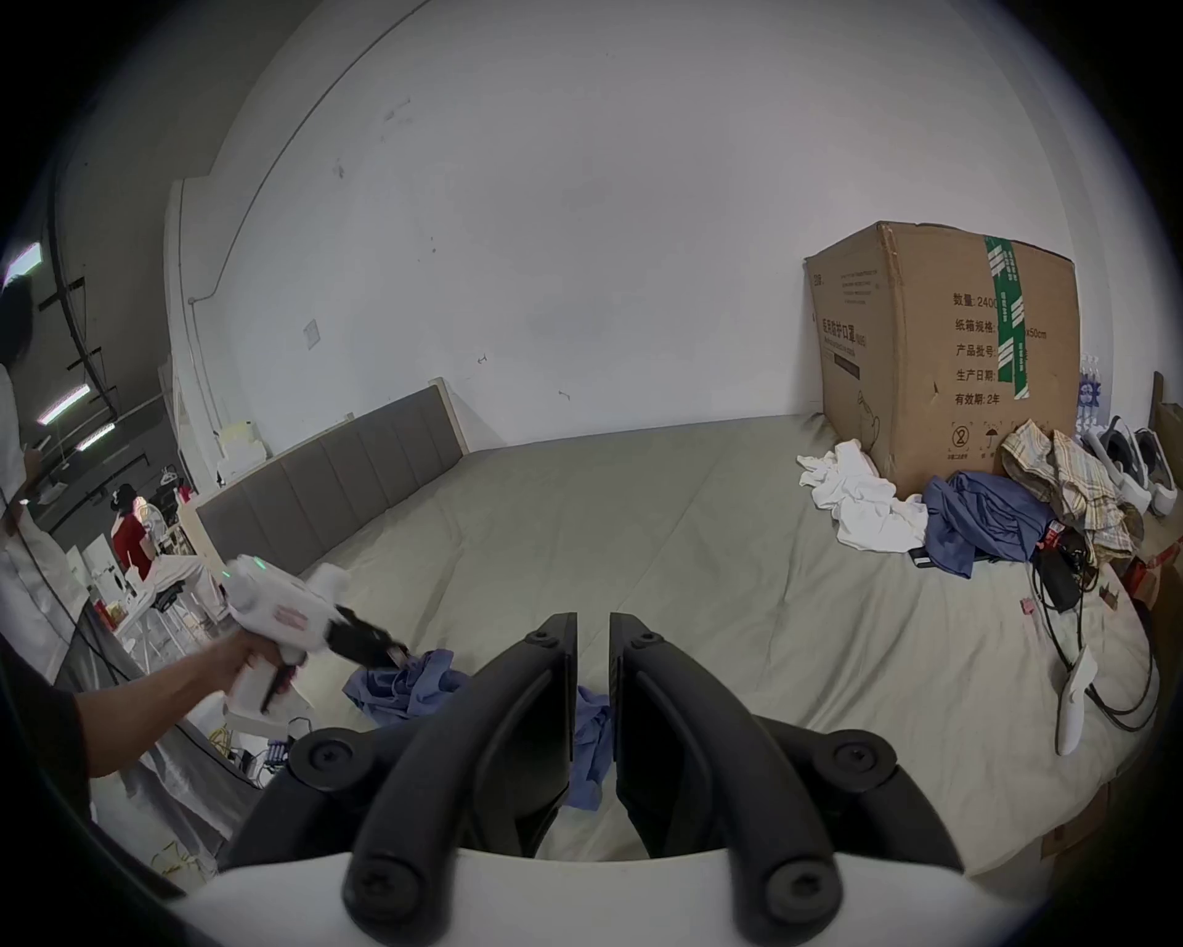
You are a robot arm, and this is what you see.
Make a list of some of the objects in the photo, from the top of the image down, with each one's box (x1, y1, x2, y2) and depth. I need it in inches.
grey headboard: [197, 382, 466, 575], 32.9 in
white cloth: [797, 440, 928, 552], 20.8 in

